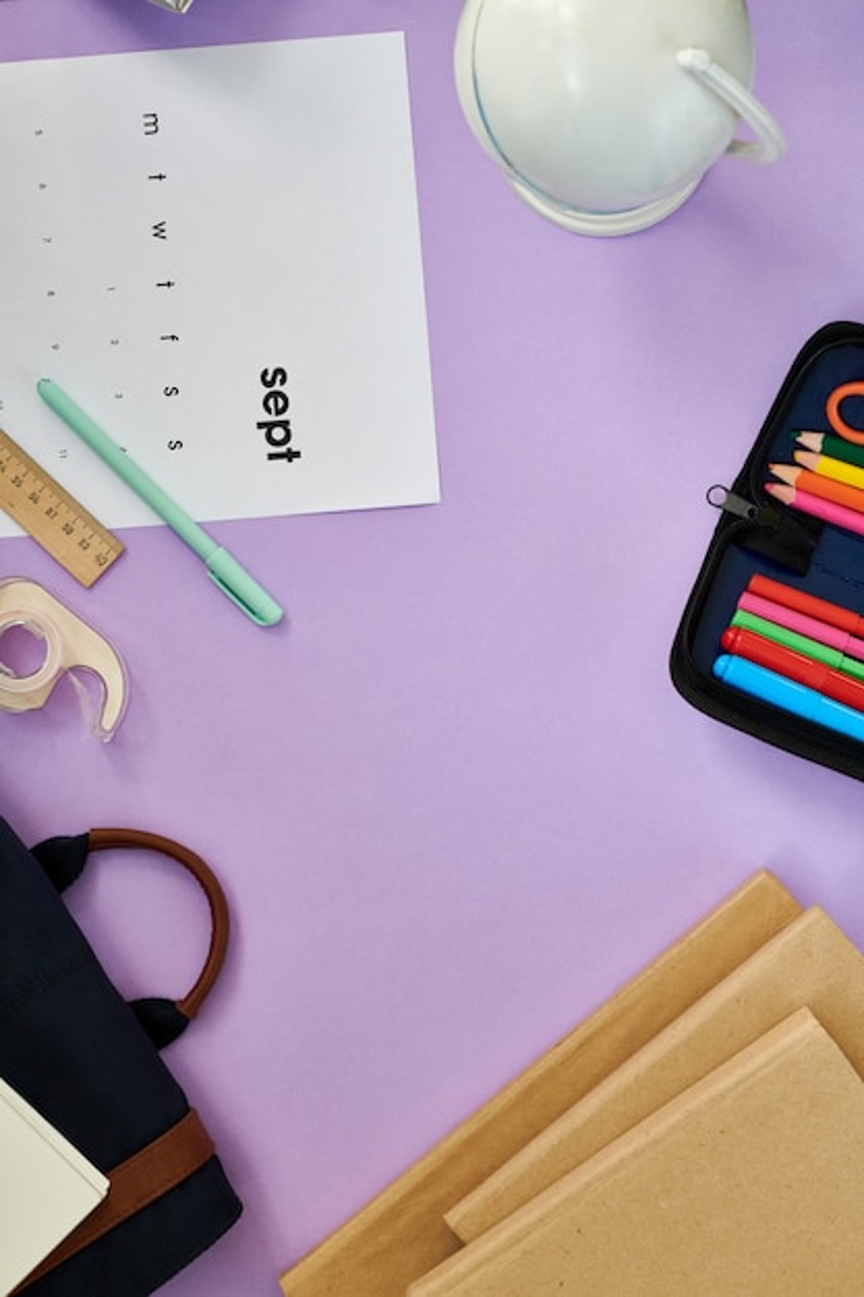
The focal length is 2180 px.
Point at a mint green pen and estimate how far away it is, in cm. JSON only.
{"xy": [166, 510], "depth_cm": 94.3}
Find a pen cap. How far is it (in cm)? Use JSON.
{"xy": [243, 589], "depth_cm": 94.5}
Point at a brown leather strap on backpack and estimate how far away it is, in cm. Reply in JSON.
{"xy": [137, 1186], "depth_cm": 91.8}
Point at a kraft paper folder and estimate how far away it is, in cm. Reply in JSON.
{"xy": [533, 1103], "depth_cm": 94.9}
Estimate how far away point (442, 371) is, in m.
0.95
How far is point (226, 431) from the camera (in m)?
0.95
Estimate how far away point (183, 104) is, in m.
0.94
